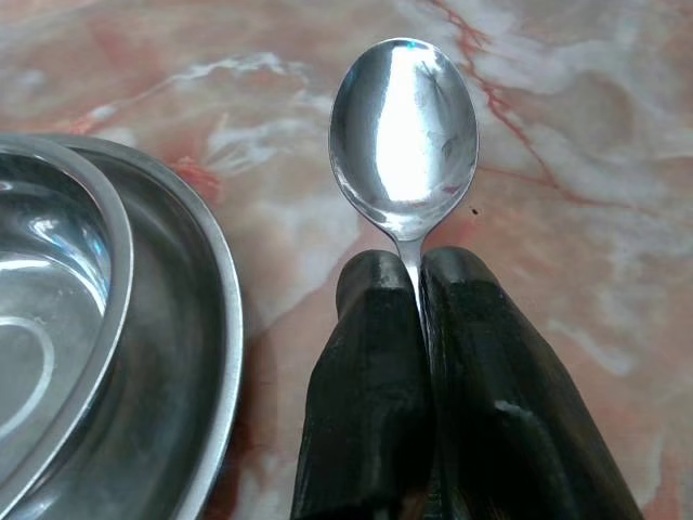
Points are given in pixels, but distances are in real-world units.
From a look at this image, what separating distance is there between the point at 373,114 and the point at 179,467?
0.107 meters

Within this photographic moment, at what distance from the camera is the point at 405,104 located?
0.381ft

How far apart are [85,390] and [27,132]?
0.192 meters

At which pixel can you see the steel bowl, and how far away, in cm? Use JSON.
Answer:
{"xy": [54, 302], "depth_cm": 15.6}

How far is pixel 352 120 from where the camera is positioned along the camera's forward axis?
0.119 m

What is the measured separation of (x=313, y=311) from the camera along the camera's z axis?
16.3 centimetres

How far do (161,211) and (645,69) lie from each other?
258 millimetres

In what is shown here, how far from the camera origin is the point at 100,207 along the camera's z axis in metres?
0.126

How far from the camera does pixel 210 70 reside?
25.0cm

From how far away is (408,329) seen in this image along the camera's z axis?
68mm

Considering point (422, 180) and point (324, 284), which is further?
point (324, 284)

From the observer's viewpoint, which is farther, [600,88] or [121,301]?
[600,88]

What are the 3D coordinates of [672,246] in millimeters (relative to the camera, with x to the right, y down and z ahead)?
(133, -3, 174)

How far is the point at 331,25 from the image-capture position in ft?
0.884

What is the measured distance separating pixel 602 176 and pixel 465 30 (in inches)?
5.00

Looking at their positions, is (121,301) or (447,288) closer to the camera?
(447,288)

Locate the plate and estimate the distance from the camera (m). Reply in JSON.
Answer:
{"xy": [195, 359], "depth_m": 0.133}

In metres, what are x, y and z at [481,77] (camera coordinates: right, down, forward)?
(0.076, -0.096, 0.238)

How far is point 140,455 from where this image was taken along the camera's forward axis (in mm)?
122
